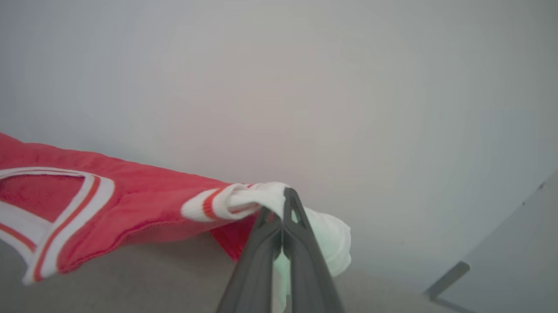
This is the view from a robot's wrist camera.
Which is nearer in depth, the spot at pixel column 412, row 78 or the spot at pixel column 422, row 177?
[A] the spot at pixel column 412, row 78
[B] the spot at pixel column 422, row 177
[A] the spot at pixel column 412, row 78

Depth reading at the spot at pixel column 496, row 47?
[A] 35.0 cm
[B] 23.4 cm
[B] 23.4 cm

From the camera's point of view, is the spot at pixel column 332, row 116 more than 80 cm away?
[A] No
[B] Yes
[A] No

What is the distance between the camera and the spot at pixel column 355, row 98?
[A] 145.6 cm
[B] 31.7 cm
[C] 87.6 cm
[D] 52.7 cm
[B] 31.7 cm

